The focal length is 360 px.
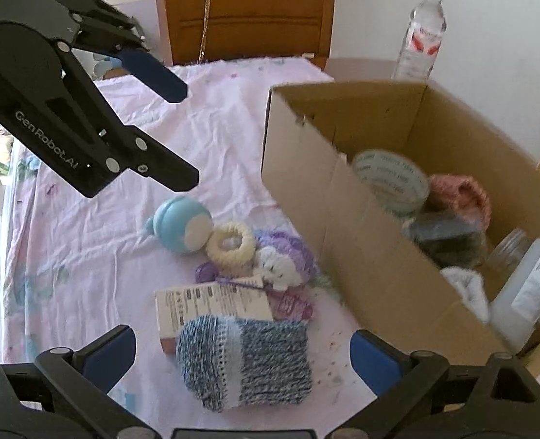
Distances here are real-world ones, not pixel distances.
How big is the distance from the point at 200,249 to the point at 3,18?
23.5 cm

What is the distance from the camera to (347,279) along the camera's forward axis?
263mm

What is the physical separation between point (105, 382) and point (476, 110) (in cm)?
155.4

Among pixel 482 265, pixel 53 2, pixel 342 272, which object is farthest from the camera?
pixel 482 265

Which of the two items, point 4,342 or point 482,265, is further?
point 482,265

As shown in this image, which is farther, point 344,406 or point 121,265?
point 121,265

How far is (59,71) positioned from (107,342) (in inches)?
4.45

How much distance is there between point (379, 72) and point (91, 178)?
703mm

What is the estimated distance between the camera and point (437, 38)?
1.615ft

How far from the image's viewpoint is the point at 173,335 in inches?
8.63

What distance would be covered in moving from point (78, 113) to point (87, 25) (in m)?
0.08

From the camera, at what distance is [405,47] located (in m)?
0.53

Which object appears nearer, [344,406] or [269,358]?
[269,358]

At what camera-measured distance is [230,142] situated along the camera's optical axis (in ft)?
1.38

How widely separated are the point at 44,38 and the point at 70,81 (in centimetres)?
2.6

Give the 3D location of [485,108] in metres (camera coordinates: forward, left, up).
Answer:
(1.214, -0.866, 0.457)

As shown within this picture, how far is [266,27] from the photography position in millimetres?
702

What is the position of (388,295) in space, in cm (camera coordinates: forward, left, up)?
(22.0, -7.7, -4.8)

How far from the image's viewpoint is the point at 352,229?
0.788 feet

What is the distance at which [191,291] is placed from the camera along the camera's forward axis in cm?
24.5

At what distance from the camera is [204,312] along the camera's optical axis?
23.5cm

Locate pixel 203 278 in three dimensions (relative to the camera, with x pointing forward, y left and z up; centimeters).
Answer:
(26.5, 5.0, -4.4)

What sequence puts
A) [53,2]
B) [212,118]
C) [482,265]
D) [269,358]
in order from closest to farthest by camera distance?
[53,2]
[269,358]
[482,265]
[212,118]
